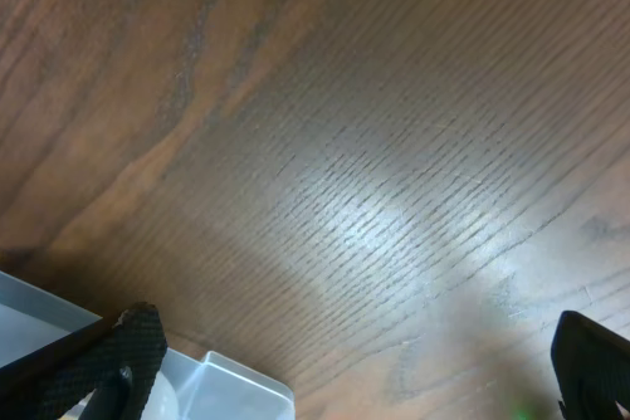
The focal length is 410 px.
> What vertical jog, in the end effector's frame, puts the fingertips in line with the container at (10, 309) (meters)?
down 0.084 m
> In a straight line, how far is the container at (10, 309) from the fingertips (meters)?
0.236 m
